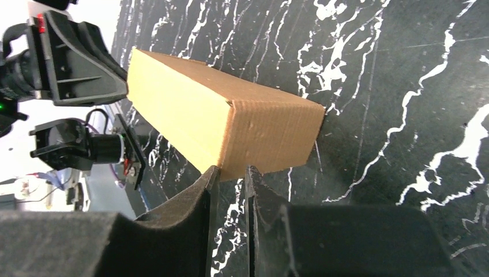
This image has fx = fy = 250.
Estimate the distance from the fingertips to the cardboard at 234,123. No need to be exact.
The gap from the gripper tips to the cardboard at 234,123 is around 3 cm.

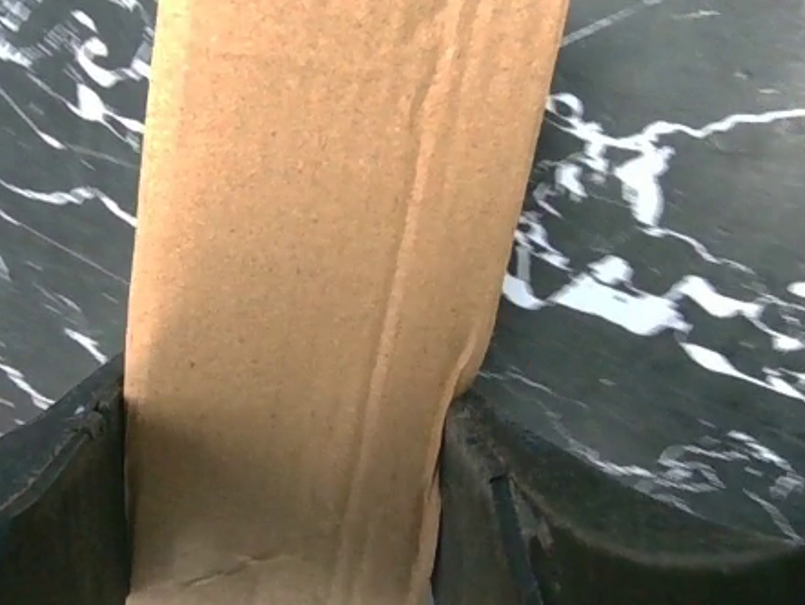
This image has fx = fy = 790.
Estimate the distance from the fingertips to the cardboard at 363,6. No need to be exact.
The gap from the gripper tips to the cardboard at 363,6 is around 7 cm.

